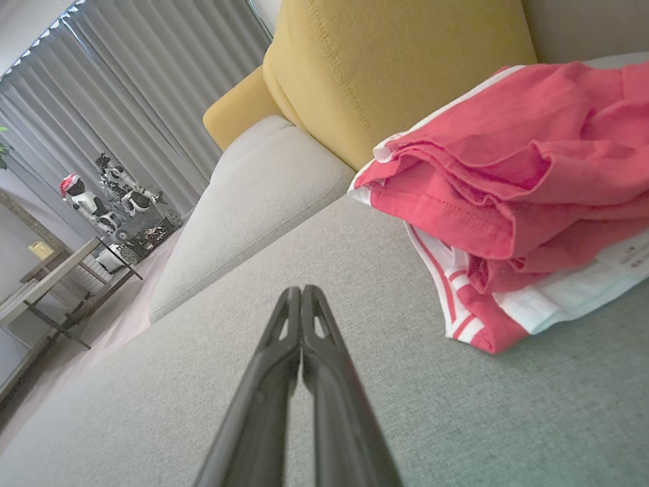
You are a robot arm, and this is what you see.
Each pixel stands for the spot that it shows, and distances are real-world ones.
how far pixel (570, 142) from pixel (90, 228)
430.7 centimeters

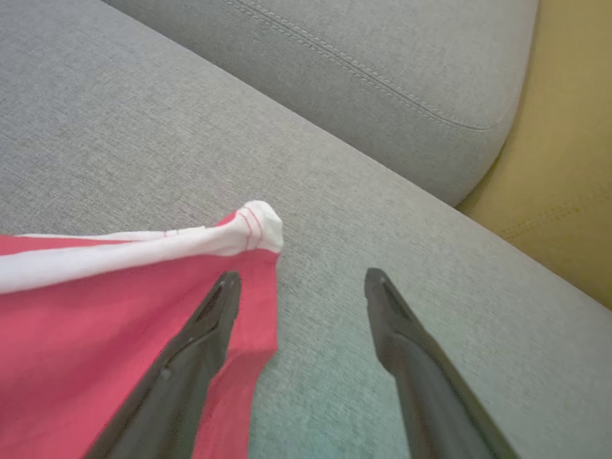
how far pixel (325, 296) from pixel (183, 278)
7.1 centimeters

